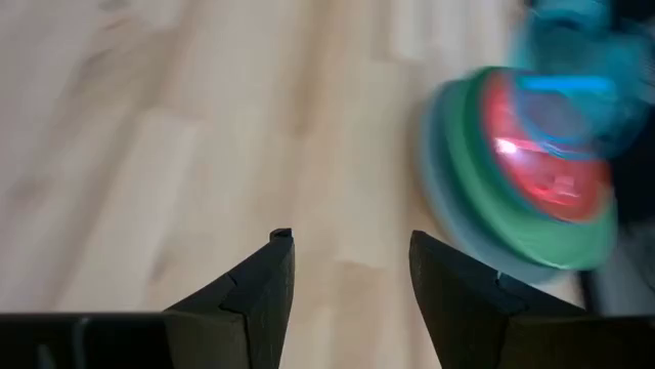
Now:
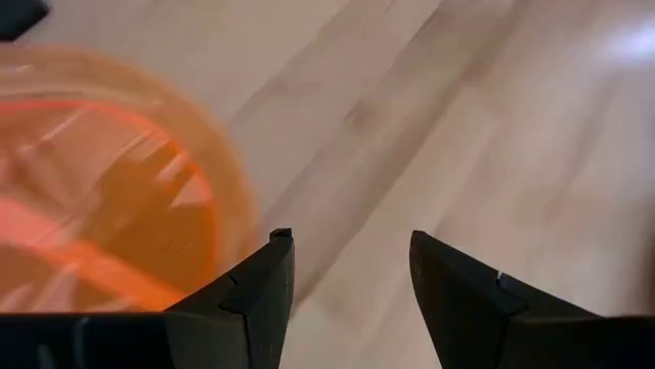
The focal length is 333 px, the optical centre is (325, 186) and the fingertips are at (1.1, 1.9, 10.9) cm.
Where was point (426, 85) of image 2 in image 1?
[98, 132]
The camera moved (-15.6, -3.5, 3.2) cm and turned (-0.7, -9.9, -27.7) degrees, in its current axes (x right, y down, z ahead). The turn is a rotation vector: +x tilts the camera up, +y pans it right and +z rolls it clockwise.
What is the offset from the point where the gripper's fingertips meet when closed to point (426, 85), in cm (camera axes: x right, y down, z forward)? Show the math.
Match in image 1: (98, 132)
Lens distortion: small
With the camera's turn undone = (98, 132) rotated by (0.7, 9.9, 27.7) degrees = (218, 54)
Shift in x = 218 - 426 = -208 px
Pixels from centre = 218 - 325 = -107 px
Depth = (focal length × move right - pixels from centre × move ahead) / shift = (333 × (-15.6) - (-107) × 3.2) / (-208) = (-5194.8 - (-342.4)) / (-208) = -4852.4 / (-208) = 23.3 cm
Right of the camera = (x - centre x) × depth / focal length = (426 - 325) × 23.3 / 333 = 7.1 cm
Down from the camera = (y - centre y) × depth / focal length = (85 - 186) × 23.3 / 333 = -7.1 cm
From the fingertips = (right, down, depth) - fingertips = (7.1, -7.1, 23.3) - (1.1, 1.9, 10.9) = (6.0, -9.0, 12.4) cm
If I closed now, would that point be between the fingertips? no
